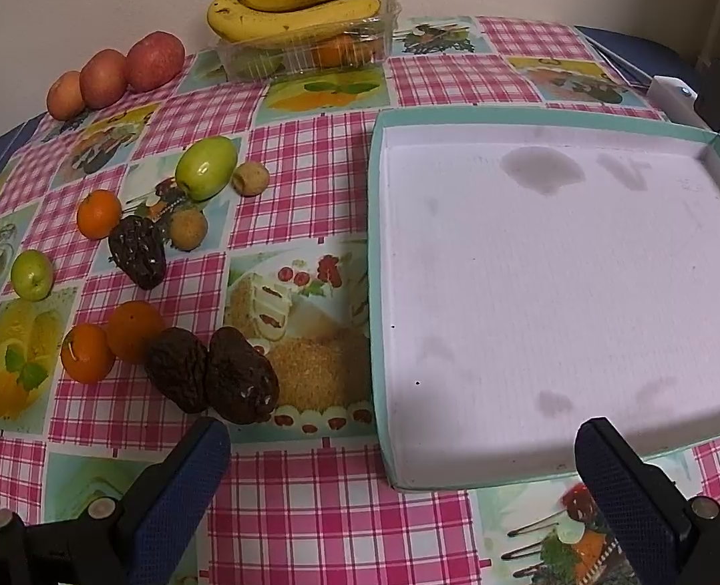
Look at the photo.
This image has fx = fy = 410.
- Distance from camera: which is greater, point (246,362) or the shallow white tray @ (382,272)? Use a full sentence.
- Measured from the camera, the farther of point (246,362) and the shallow white tray @ (382,272) is the shallow white tray @ (382,272).
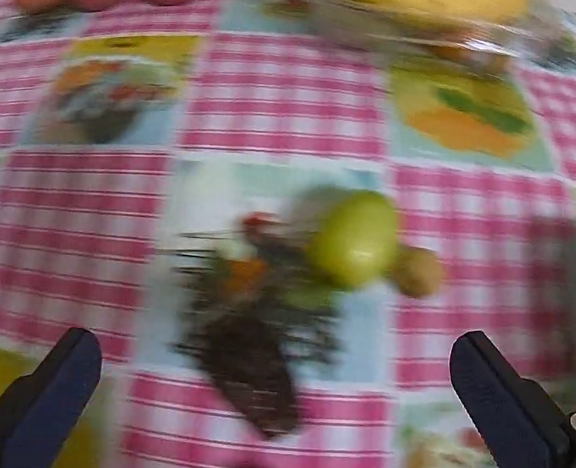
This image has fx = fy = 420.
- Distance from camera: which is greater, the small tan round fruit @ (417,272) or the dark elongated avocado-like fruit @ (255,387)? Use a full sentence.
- Measured from the camera, the farther of the small tan round fruit @ (417,272) and the dark elongated avocado-like fruit @ (255,387) is the small tan round fruit.
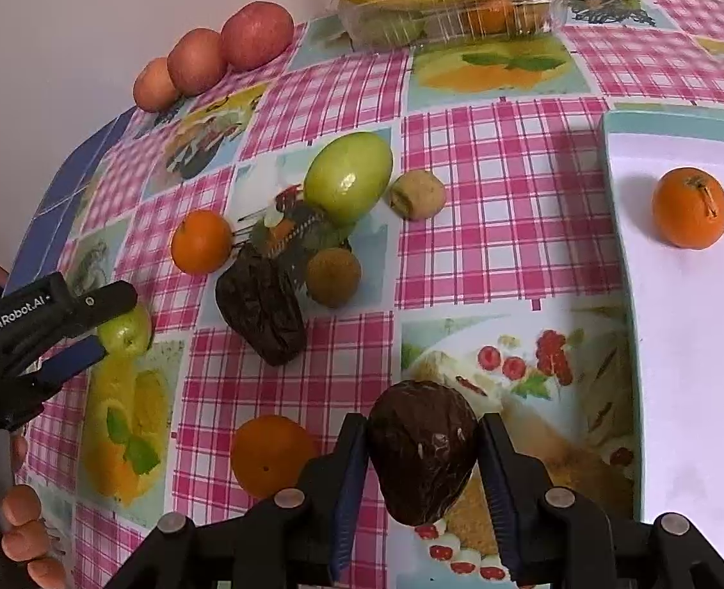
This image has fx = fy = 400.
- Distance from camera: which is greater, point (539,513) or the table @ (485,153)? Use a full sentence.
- Measured from the camera, the farther of point (539,513) and the table @ (485,153) is the table @ (485,153).
